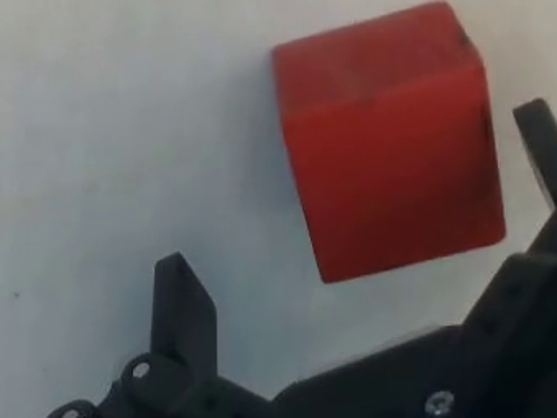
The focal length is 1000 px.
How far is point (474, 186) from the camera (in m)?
0.25
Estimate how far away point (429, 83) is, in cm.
23.2
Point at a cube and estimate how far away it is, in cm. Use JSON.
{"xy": [390, 137], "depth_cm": 23.9}
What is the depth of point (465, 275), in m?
0.32
